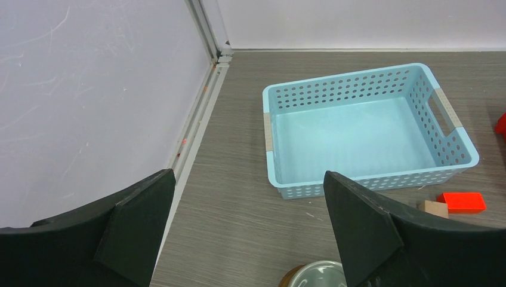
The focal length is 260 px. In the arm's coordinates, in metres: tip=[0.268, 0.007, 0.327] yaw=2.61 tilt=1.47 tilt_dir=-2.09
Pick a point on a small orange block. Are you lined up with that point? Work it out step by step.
Small orange block: at (464, 202)
Where the gripper would land if lowered vertically: (284, 265)
Offset right in the picture: about 0.275 m
Offset up in the picture: about 0.070 m
Picture right, in the arm's axes = (cos(yaw), sin(yaw)) = (cos(2.61), sin(2.61)) = (-0.862, 0.507)
Picture up, in the arm's axes = (-sin(yaw), cos(yaw)) = (-0.507, -0.862)
Move = offset right * picture right + offset up * picture up = 0.275 * (-0.862, 0.507) + 0.070 * (-0.507, -0.862) = (-0.273, 0.079) m
Target = tip + move = (0.268, 0.007) + (-0.273, 0.079) = (-0.005, 0.086) m
Distance to move = sqrt((-0.273)^2 + 0.079^2) = 0.284 m
Lined up (within 0.02 m)? 0.284 >= 0.02, so no
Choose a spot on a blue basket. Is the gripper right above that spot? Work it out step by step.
Blue basket: at (352, 125)
Where the gripper would land if lowered vertically: (284, 265)
Offset right in the picture: about 0.153 m
Offset up in the picture: about 0.247 m
Picture right, in the arm's axes = (cos(yaw), sin(yaw)) = (cos(2.61), sin(2.61)) = (-0.862, 0.507)
Picture up, in the arm's axes = (-sin(yaw), cos(yaw)) = (-0.507, -0.862)
Move = offset right * picture right + offset up * picture up = 0.153 * (-0.862, 0.507) + 0.247 * (-0.507, -0.862) = (-0.257, -0.135) m
Target = tip + move = (0.268, 0.007) + (-0.257, -0.135) = (0.011, -0.128) m
Distance to move = sqrt((-0.257)^2 + (-0.135)^2) = 0.290 m
Lined up (within 0.02 m)? 0.290 >= 0.02, so no
